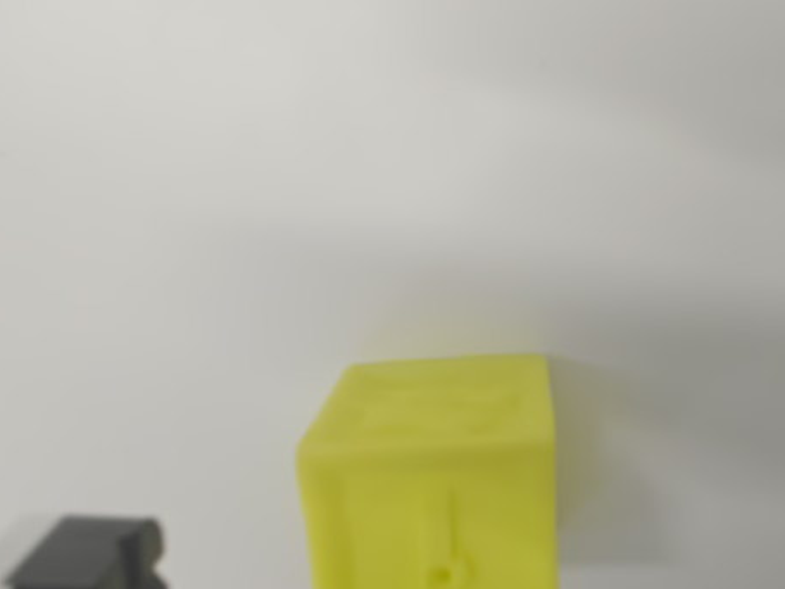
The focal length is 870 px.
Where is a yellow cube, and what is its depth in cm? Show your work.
Position in the image: (427, 456)
Edge pixels: (305, 516), (554, 507)
Size in the image = sqrt((554 - 305)^2 + (516 - 507)^2) = 249 px
Actual size: about 5.3 cm
Distance from the camera = focal length * actual size / size in the image = 870 * 5.3 / 249 = 18.5 cm
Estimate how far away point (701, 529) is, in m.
0.25
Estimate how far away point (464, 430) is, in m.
0.19
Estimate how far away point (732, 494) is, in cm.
24.3
